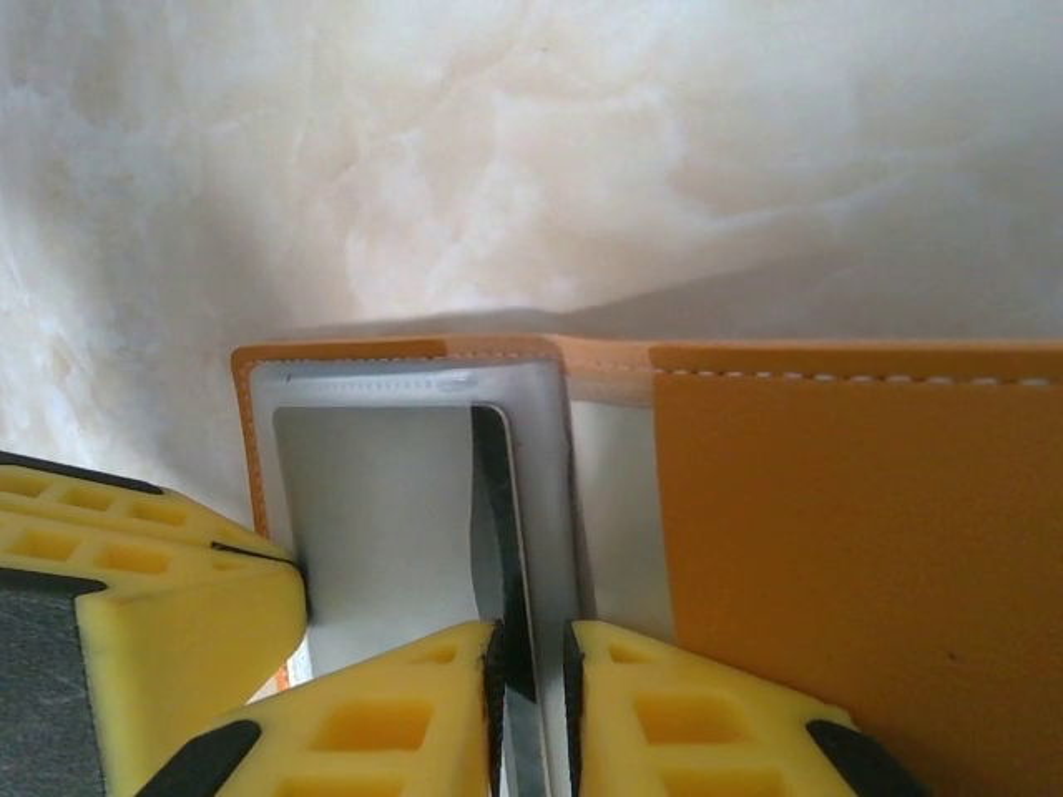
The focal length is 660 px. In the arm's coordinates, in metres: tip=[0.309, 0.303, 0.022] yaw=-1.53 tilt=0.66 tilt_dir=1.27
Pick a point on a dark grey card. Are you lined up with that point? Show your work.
Dark grey card: pixel (495, 532)
Spot straight below the gripper: (539, 649)
Error right in the image ≈ -0.009 m
Error up in the image ≈ 0.015 m
Image right, in the arm's axes = (cos(yaw), sin(yaw)) = (cos(-1.53), sin(-1.53)) = (0.041, -0.999)
Image up, in the arm's axes = (-sin(yaw), cos(yaw)) = (0.999, 0.041)
Move = error right * image right + error up * image up = -0.009 * (0.041, -0.999) + 0.015 * (0.999, 0.041) = (0.015, 0.010) m
New position = tip + move = (0.309, 0.303) + (0.015, 0.010) = (0.324, 0.313) m
Distance to move = sqrt(0.015^2 + 0.010^2) = 0.018 m
Lined up (within 0.02 m)? 0.018 < 0.02, so yes
